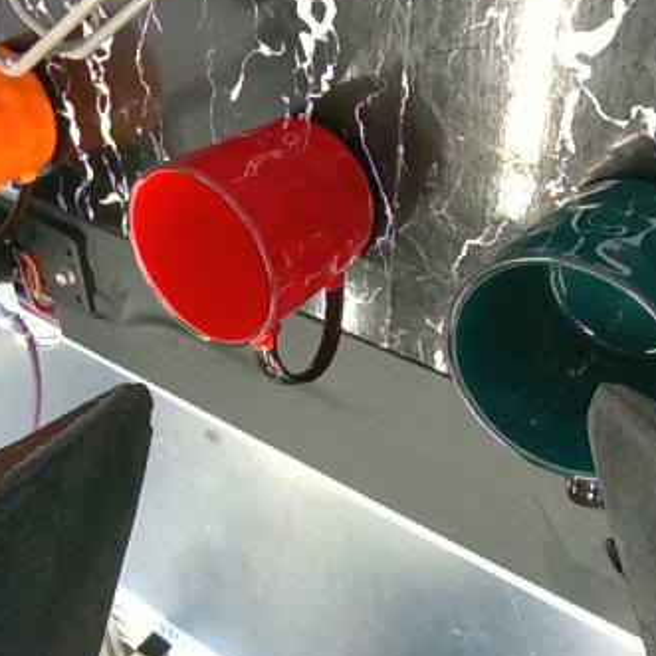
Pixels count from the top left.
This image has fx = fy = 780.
The distance between the lens and the dark teal cup at (547, 308) is 33.4 cm.
In this image, the depth of the red cup at (252, 222) is roughly 31.7 cm.
Edge to edge, the red cup at (252, 222) spans 10.3 cm.
From the dark teal cup at (547, 308) to the red cup at (252, 222) it is 13.0 cm.
